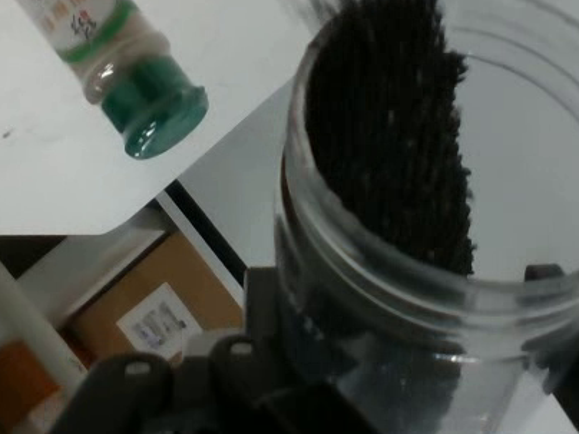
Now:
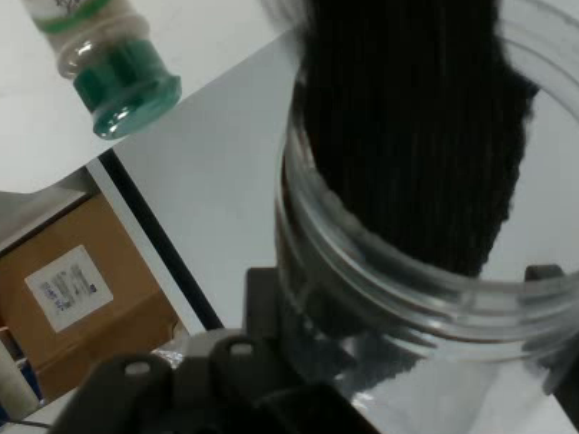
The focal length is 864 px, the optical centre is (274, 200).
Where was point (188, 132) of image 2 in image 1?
[251, 157]
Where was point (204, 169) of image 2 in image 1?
[271, 191]
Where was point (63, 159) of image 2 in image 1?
[125, 196]
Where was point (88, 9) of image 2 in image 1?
[105, 33]
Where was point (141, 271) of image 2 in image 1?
[226, 302]
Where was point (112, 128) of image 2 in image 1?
[143, 146]
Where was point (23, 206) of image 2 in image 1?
[107, 251]
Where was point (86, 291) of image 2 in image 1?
[176, 327]
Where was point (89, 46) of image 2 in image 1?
[111, 69]
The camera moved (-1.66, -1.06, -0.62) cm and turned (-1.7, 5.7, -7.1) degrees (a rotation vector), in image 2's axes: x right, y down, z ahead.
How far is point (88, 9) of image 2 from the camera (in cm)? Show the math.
Match in image 1: (105, 33)
Lens distortion: small
Without the rotation = (105, 33) rotated by (1.7, -5.7, 7.1) degrees = (37, -24)
Parallax in x = 37 - 88 = -51 px
Pixels from centre = 37 - 274 = -237 px
Depth = (focal length * move right - pixels from centre * move ahead) / parallax = (864 * (-1.66) - (-237) * (-0.62)) / (-51) = (-1434.24 - 146.94) / (-51) = -1581.18 / (-51) = 31.0 cm
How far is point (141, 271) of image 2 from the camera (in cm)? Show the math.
Match in image 1: (226, 302)
Lens distortion: small
Without the rotation = (226, 302) rotated by (1.7, -5.7, 7.1) degrees = (129, 265)
Parallax in x = 129 - 141 = -12 px
Pixels from centre = 129 - 274 = -145 px
Depth = (focal length * move right - pixels from centre * move ahead) / parallax = (864 * (-1.66) - (-145) * (-0.62)) / (-12) = (-1434.24 - 89.9) / (-12) = -1524.14 / (-12) = 127.0 cm
